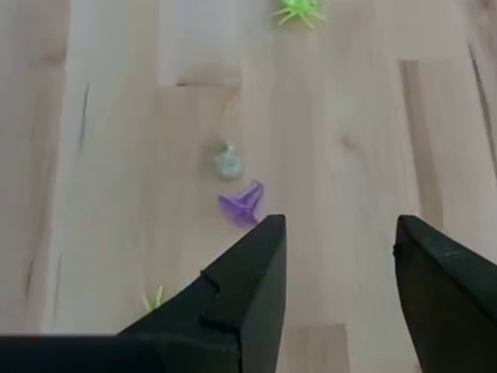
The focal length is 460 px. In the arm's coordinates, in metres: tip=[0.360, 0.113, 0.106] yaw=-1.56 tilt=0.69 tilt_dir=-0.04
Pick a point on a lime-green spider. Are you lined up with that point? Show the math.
Lime-green spider: at (301, 7)
Spot straight below the gripper: (320, 282)
Gap right in the image: about -0.010 m
Gap up in the image: about 0.150 m
Image right, in the arm's axes = (cos(yaw), sin(yaw)) = (cos(-1.56), sin(-1.56)) = (0.011, -1.000)
Image up, in the arm's axes = (-sin(yaw), cos(yaw)) = (1.000, 0.011)
Move = gap right * image right + gap up * image up = -0.010 * (0.011, -1.000) + 0.150 * (1.000, 0.011) = (0.150, 0.012) m
Target = tip + move = (0.360, 0.113) + (0.150, 0.012) = (0.510, 0.125) m
Length of the move = sqrt(0.150^2 + 0.012^2) = 0.150 m
Lined up (within 0.02 m)? 0.150 >= 0.02, so no
